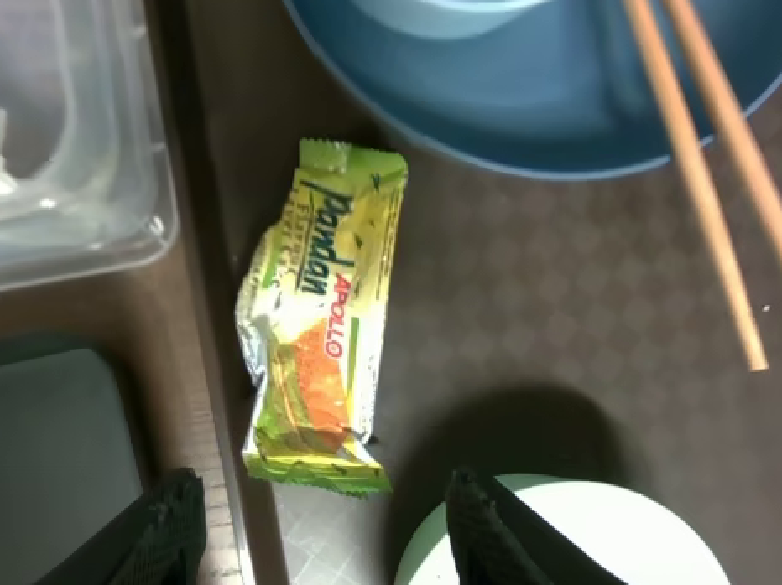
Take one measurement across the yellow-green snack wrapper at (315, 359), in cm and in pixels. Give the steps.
Real size ≈ 12.5 cm
Opposite edges: (309, 483), (327, 141)
Apparent size = √((327 − 309)² + (483 − 141)²) = 342 px
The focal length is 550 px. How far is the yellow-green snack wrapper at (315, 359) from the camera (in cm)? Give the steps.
Distance from the camera = focal length × real size / apparent size = 550 × 12.5 / 342 = 20.1 cm
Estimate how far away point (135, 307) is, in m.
0.21
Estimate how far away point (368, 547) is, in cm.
21.5
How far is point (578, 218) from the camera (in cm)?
22.2
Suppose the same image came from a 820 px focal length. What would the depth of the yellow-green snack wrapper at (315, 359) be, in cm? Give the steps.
Distance from the camera = focal length × real size / apparent size = 820 × 12.5 / 342 = 30.0 cm
